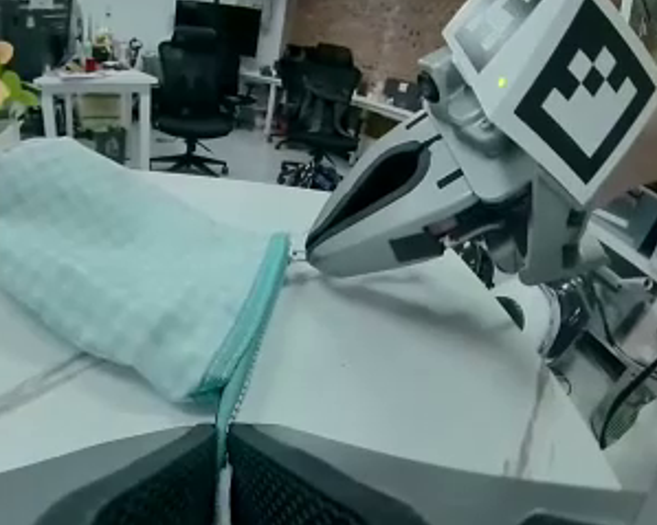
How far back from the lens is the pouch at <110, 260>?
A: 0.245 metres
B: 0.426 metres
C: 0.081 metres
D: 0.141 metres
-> D
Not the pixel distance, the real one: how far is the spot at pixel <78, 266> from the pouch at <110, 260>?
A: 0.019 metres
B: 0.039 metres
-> A
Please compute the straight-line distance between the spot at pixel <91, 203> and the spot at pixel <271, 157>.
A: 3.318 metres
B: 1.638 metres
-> A
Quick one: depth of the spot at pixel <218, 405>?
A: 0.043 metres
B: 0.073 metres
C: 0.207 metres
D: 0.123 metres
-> D
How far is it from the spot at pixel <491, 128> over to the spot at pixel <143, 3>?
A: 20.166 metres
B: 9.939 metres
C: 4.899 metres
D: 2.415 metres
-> C
